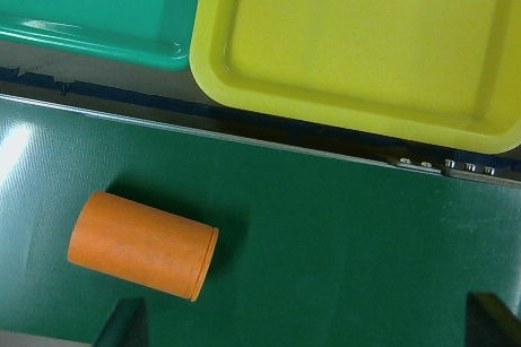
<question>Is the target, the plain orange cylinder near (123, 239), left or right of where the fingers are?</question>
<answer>Left.</answer>
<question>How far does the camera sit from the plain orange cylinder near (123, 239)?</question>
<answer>314 millimeters.</answer>
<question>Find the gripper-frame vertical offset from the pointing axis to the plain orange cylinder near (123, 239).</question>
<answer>Down 32 millimeters.</answer>
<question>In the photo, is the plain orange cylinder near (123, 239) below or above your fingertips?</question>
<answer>Above.</answer>
